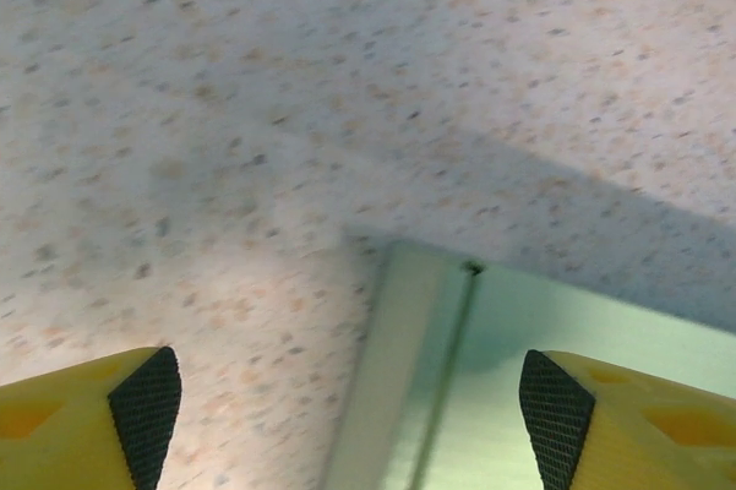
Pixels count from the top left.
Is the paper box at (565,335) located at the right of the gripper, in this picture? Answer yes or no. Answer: Yes.
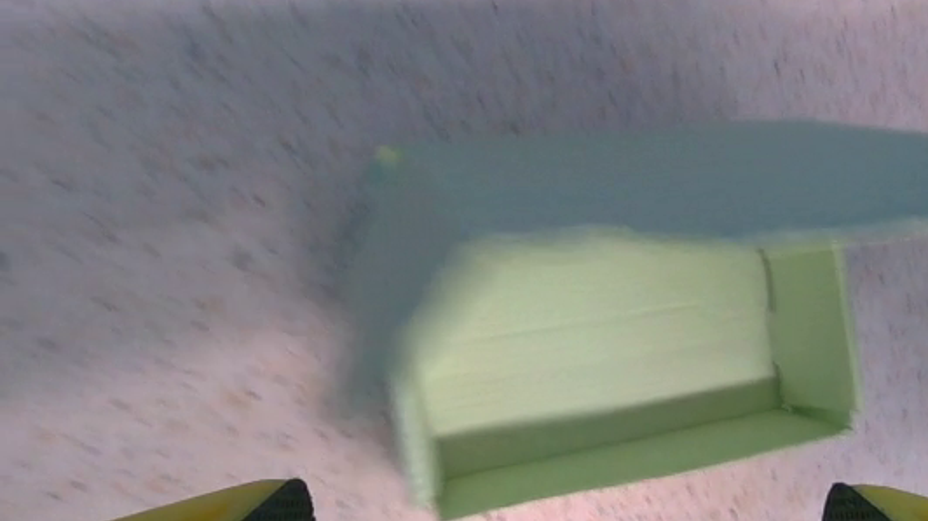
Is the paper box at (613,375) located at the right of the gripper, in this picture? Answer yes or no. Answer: Yes.
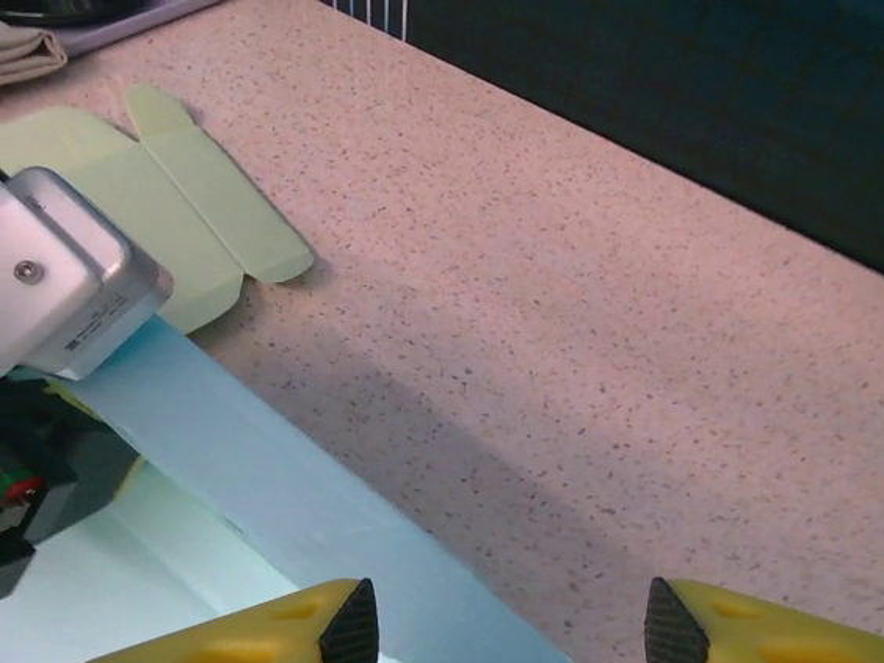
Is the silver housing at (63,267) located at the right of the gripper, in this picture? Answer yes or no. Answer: No.
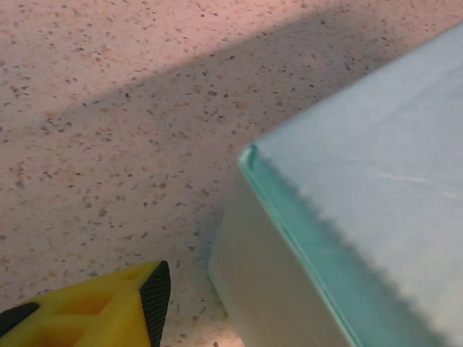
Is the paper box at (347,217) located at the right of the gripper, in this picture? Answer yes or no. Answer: Yes.
